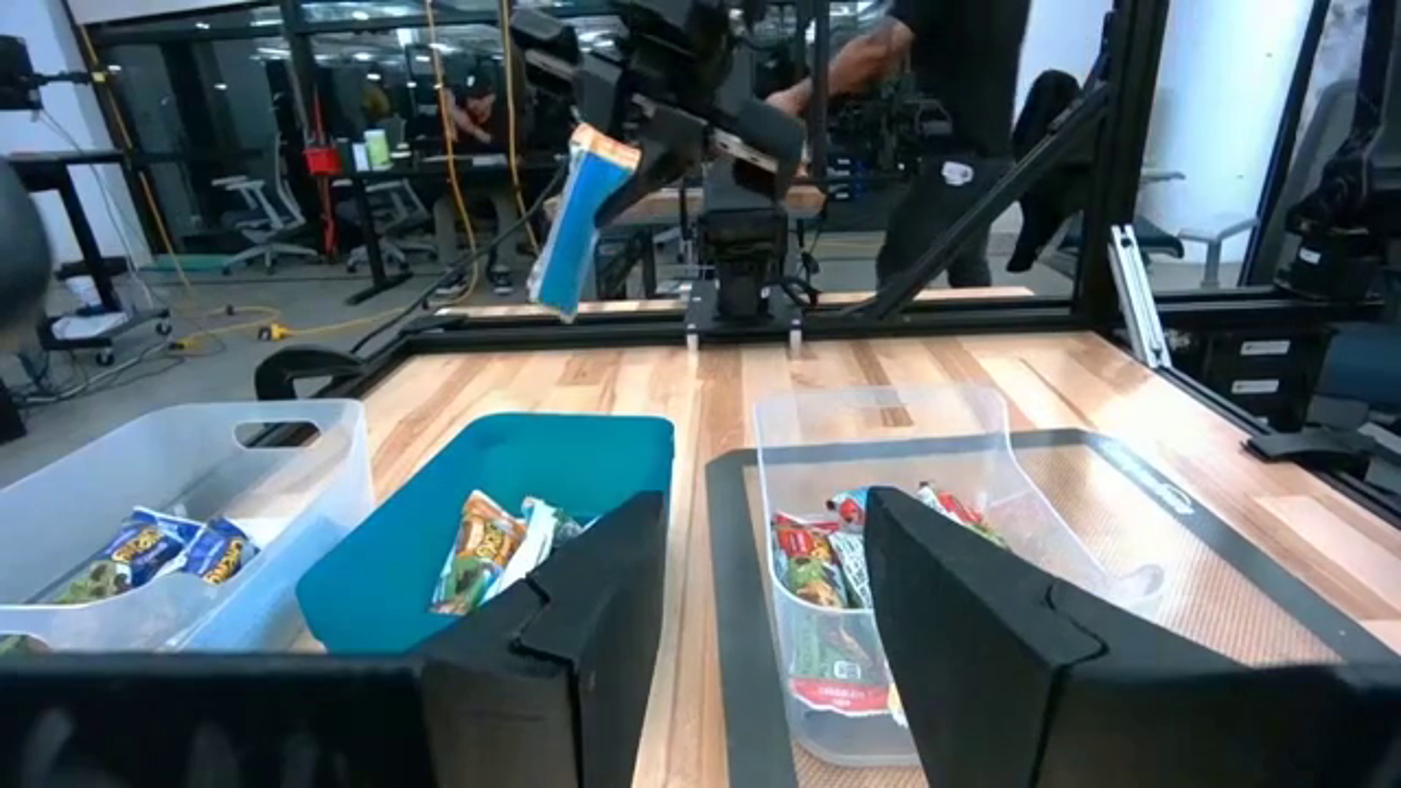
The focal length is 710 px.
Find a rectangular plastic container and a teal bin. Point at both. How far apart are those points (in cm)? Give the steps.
Rectangular plastic container: at (171, 462), depth ~ 44.1 cm
Teal bin: at (581, 460), depth ~ 43.7 cm
Offset in the image plane ~ 25.9 cm
Depth offset = 44.1 - 43.7 = 0.4 cm
Total distance = sqrt(offset in the image plane**2 + depth offset**2) = sqrt(25.9**2 + 0.4**2) = 25.9 cm
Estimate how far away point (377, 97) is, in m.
3.552
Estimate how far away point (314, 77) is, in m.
3.502
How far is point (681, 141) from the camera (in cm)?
40.3
